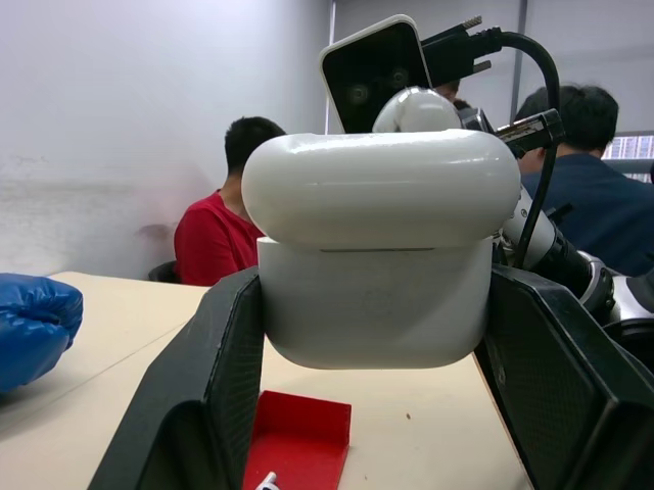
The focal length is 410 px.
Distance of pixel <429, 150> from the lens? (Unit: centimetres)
The camera is 7.3 centimetres from pixel <429, 150>.
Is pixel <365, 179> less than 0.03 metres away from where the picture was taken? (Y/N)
N
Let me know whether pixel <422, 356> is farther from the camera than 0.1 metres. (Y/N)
N
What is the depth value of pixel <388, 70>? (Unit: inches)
Roughly 6.9 inches from the viewpoint.
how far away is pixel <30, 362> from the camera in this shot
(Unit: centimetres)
34.5 centimetres or so.
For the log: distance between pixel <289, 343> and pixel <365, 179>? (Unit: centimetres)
I get 4.1 centimetres.
